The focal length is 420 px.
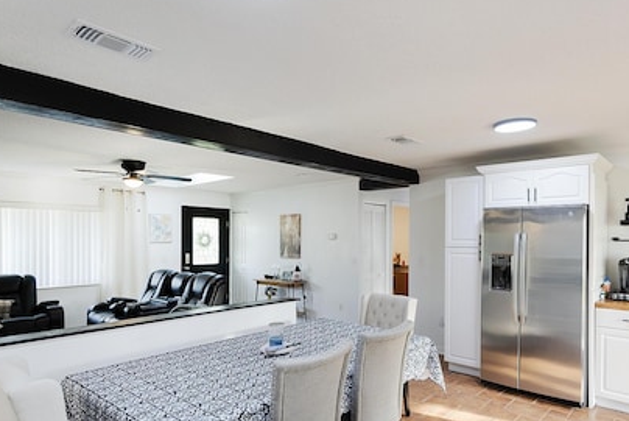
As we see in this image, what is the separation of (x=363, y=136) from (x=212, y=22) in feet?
6.49

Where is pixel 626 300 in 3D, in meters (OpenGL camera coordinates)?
(2.73, -0.78, -3.36)

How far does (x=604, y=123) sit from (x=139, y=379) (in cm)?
347

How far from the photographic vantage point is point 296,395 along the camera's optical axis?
5.49 ft

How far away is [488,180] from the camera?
13.1 feet

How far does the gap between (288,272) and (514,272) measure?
4407mm

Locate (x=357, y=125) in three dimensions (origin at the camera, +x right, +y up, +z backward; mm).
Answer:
(348, 645, -3231)

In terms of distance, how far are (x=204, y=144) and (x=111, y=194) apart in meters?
4.51

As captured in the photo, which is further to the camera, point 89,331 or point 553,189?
point 553,189

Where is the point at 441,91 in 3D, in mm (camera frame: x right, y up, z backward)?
(762, 698, -2444)

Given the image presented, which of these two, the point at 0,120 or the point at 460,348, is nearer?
the point at 0,120

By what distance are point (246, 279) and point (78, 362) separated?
558cm

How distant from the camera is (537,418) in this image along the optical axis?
313 centimetres

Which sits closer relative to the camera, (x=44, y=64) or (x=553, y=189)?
(x=44, y=64)

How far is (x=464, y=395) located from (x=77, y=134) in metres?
4.13

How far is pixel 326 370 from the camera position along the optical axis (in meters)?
1.75

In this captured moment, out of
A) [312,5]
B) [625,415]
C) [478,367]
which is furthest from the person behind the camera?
[478,367]

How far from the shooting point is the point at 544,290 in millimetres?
3458

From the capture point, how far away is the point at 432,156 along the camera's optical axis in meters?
4.34

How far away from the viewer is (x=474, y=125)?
124 inches

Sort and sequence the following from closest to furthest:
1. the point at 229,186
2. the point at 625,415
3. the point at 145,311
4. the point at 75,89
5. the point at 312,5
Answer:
the point at 312,5 → the point at 75,89 → the point at 625,415 → the point at 145,311 → the point at 229,186

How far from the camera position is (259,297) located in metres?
7.90

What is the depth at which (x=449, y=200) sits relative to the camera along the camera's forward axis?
14.3 ft
